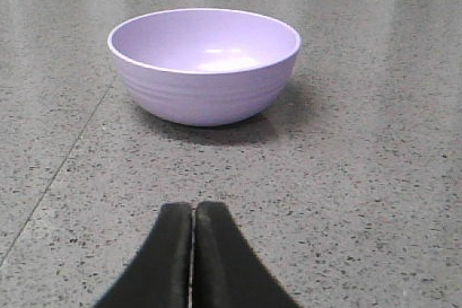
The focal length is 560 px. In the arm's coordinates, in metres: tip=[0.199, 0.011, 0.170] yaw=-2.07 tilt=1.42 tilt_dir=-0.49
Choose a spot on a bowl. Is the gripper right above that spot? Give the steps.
Bowl: pixel (191, 49)
Going straight down, the gripper lands: below the image
Error right in the image ≈ -0.002 m
Error up in the image ≈ 0.318 m
Image right, in the arm's axes = (cos(yaw), sin(yaw)) = (cos(-2.07), sin(-2.07)) = (-0.479, -0.878)
Image up, in the arm's axes = (-sin(yaw), cos(yaw)) = (0.878, -0.479)
Move = error right * image right + error up * image up = -0.002 * (-0.479, -0.878) + 0.318 * (0.878, -0.479) = (0.280, -0.151) m
Goal = tip + move = (0.199, 0.011) + (0.280, -0.151) = (0.479, -0.140) m
Distance to move = sqrt(0.280^2 + (-0.151)^2) = 0.318 m
Lined up (within 0.02 m)? 0.318 >= 0.02, so no
